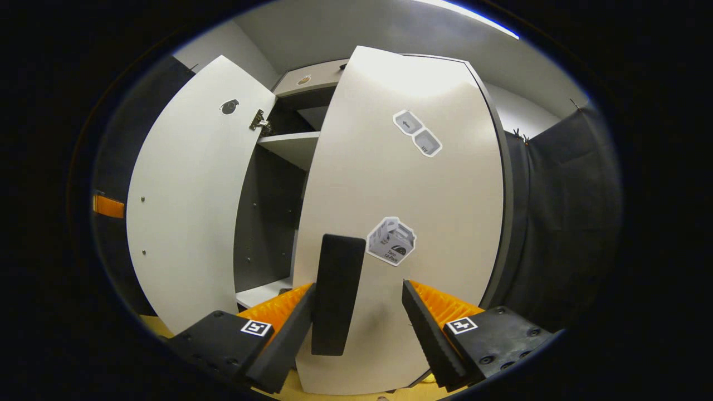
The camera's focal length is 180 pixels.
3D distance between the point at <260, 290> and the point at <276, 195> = 321 millimetres.
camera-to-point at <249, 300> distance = 319 millimetres.
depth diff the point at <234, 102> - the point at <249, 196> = -126 millimetres.
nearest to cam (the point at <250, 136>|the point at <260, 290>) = The point at <250, 136>.
